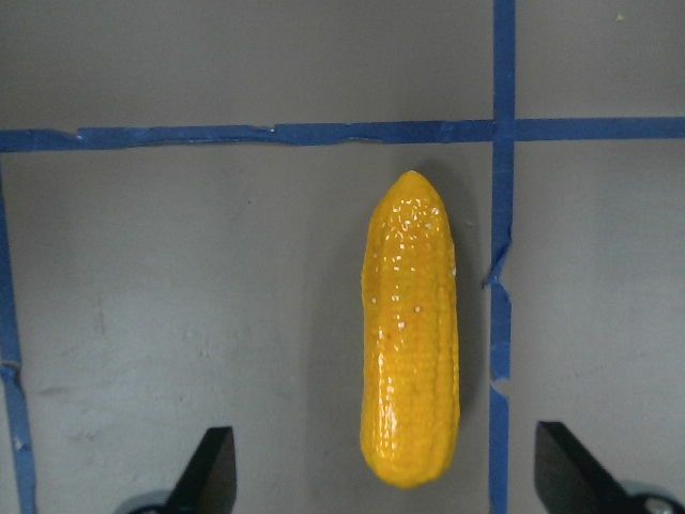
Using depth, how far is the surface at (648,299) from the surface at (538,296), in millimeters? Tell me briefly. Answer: The straight-line distance between the surface at (648,299) and the surface at (538,296) is 53 millimeters.
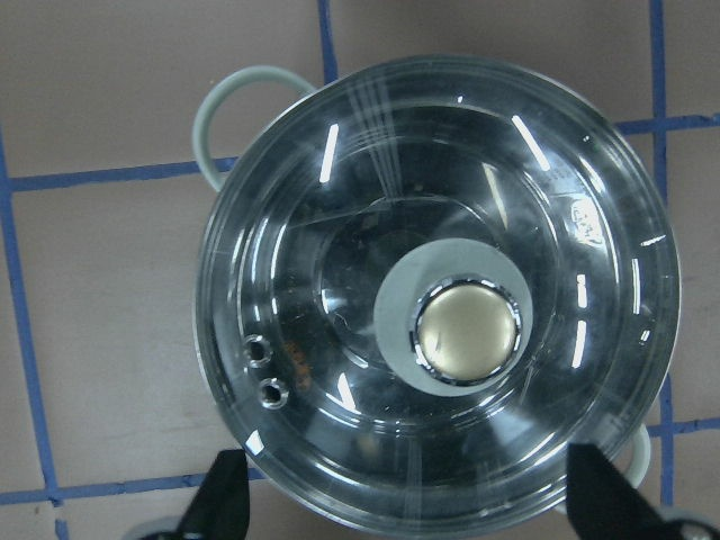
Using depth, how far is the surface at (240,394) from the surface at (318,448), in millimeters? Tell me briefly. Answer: The straight-line distance between the surface at (240,394) and the surface at (318,448) is 53 millimeters.
